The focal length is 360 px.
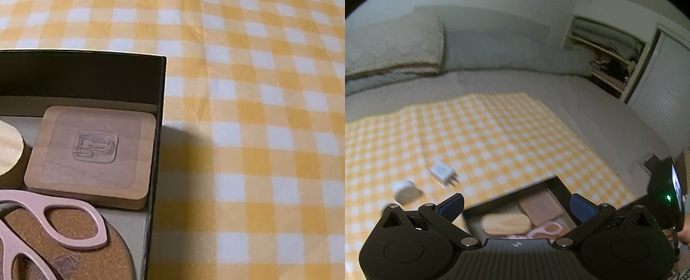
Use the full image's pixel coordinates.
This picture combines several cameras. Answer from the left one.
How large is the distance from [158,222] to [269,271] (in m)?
0.076

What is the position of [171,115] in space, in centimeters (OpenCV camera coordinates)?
(-0.1, -1.7, 25.2)

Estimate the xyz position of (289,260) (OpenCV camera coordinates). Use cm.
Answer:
(7.5, 7.3, 20.9)

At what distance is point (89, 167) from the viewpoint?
8.17 inches

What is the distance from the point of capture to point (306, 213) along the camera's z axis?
0.737 feet

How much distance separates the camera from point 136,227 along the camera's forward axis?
207 millimetres

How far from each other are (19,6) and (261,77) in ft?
0.758

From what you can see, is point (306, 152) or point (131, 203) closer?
point (131, 203)

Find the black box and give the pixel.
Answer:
[19,60]

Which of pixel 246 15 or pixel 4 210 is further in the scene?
pixel 246 15

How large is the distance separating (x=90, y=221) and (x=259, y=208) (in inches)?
4.21

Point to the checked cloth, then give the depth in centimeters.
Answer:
[278,112], 26.3 centimeters

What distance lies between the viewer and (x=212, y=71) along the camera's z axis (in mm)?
277

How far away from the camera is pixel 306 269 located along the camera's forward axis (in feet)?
0.677

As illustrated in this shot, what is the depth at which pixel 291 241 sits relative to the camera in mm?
215

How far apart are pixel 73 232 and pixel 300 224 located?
0.145 metres

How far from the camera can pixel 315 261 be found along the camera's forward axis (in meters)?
0.209

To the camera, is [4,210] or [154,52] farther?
[154,52]

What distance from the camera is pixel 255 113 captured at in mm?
260
